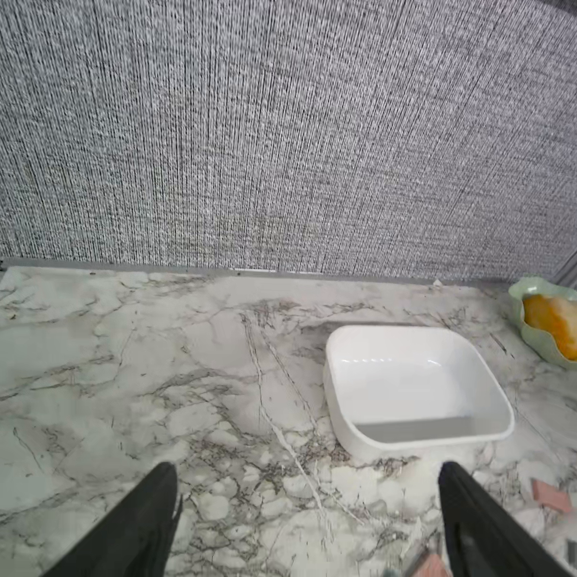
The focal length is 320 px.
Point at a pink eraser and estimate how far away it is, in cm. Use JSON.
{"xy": [549, 495], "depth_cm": 42.1}
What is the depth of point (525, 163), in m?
0.58
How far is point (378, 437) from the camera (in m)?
0.42
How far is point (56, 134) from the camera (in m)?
0.42
